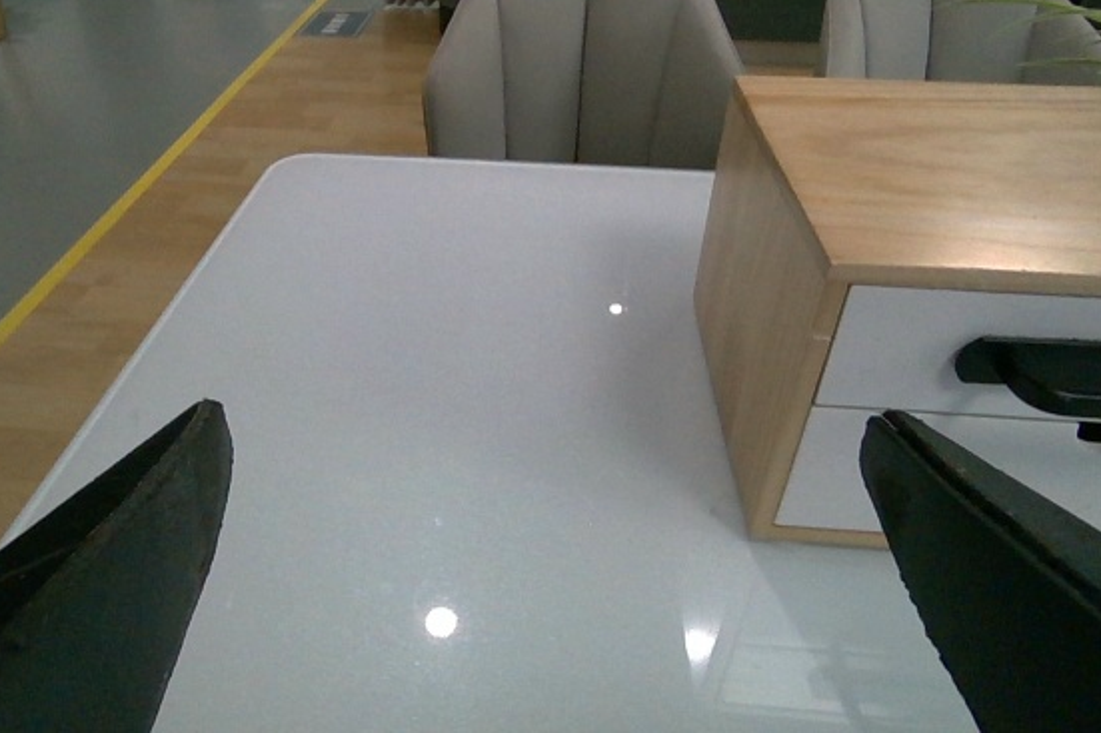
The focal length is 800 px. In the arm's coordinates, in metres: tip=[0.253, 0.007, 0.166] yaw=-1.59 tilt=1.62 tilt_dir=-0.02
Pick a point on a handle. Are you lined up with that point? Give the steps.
Handle: at (1058, 378)
Where the gripper would land if lowered straight down: below the picture
Error right in the picture ~ 0.272 m
Error up in the picture ~ 0.225 m
Picture right, in the arm's axes = (cos(yaw), sin(yaw)) = (cos(-1.59), sin(-1.59)) = (-0.019, -1.000)
Picture up, in the arm's axes = (-sin(yaw), cos(yaw)) = (1.000, -0.019)
Move = error right * picture right + error up * picture up = 0.272 * (-0.019, -1.000) + 0.225 * (1.000, -0.019) = (0.220, -0.276) m
Goal = tip + move = (0.253, 0.007) + (0.220, -0.276) = (0.473, -0.269) m
Length of the move = sqrt(0.220**2 + (-0.276)**2) = 0.353 m
Lined up (within 0.02 m)? 0.353 >= 0.02, so no
